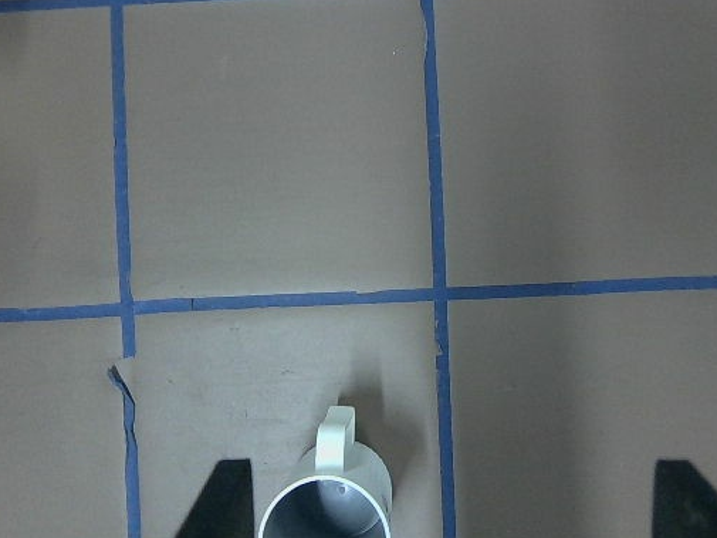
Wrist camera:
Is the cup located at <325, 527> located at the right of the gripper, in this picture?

No.

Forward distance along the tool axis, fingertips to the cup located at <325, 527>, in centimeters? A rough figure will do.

31 cm.

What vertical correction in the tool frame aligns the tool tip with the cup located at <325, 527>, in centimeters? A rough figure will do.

19 cm down.

